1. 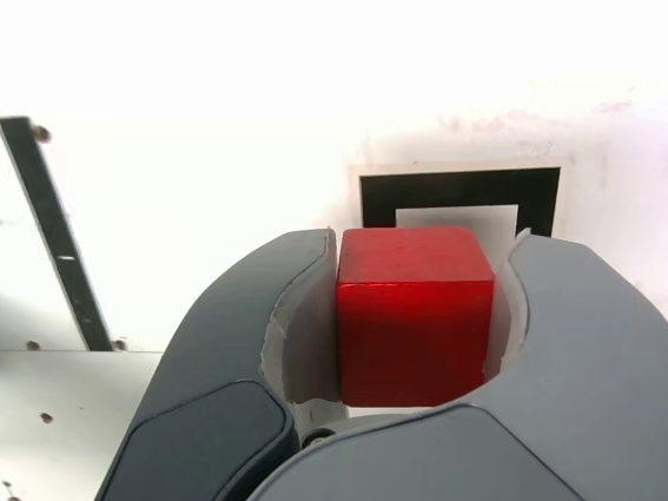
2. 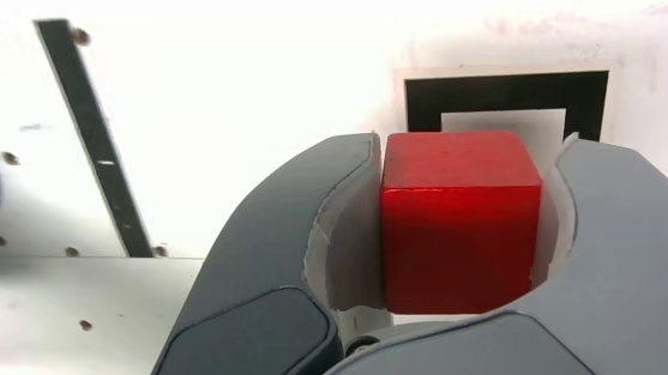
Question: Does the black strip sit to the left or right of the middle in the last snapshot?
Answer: left

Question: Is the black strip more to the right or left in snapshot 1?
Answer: left

